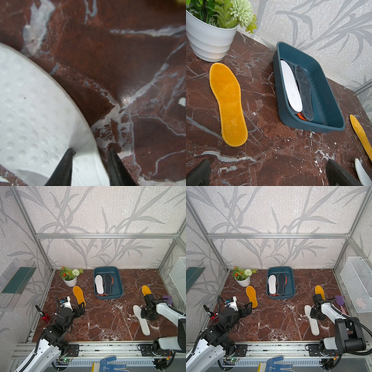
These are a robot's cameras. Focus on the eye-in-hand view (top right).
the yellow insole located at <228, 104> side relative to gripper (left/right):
left
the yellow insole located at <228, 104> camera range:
0.296 metres
